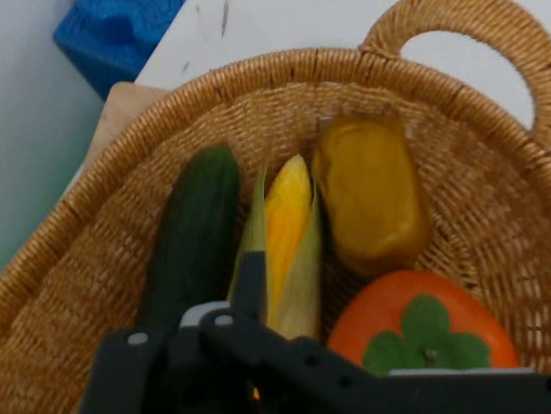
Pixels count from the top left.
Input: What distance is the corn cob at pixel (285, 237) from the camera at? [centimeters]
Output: Approx. 34.8 cm
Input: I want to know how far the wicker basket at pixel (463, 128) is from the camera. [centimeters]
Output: Approx. 35.6 cm
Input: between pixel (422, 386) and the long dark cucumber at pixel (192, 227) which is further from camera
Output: The long dark cucumber at pixel (192, 227)
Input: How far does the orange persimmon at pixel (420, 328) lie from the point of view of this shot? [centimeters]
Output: Approx. 30.0 cm
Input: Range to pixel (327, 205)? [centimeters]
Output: Approx. 35.3 cm
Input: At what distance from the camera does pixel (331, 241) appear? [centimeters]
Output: Approx. 35.5 cm
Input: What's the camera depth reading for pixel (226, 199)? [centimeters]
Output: Approx. 37.1 cm
